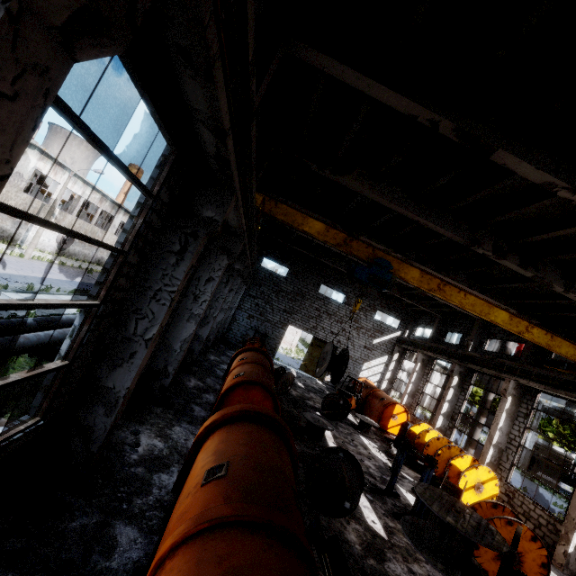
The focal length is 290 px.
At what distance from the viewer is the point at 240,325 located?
2805cm

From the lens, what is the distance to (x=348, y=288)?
29406 mm

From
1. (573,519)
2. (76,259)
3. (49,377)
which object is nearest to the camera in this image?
(49,377)

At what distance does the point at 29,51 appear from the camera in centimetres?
143

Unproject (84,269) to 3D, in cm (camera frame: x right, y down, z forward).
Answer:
(-2466, -223, 3484)

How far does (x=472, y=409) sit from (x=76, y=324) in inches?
2981

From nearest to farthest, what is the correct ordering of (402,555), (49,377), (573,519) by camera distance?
(49,377), (402,555), (573,519)

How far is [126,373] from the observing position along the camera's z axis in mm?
5555

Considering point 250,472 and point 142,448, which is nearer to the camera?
point 250,472

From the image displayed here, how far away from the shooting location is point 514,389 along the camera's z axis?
16031 millimetres

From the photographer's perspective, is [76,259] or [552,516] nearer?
[552,516]

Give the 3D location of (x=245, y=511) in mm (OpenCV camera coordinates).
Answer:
(-527, 2759, 3553)

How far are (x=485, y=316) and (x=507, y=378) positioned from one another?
6.45 m

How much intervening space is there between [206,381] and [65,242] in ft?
111

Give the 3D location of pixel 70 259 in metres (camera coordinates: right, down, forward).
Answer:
(-28.35, -3.70, 37.56)

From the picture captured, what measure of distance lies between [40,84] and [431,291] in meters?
13.2

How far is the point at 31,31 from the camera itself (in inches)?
55.2

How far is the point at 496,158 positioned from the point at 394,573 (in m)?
10.3

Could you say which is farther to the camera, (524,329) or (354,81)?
(524,329)

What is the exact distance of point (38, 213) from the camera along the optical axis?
30.7 meters

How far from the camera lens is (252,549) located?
3.08m

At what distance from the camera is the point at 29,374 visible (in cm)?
390

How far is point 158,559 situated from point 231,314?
24.6 meters
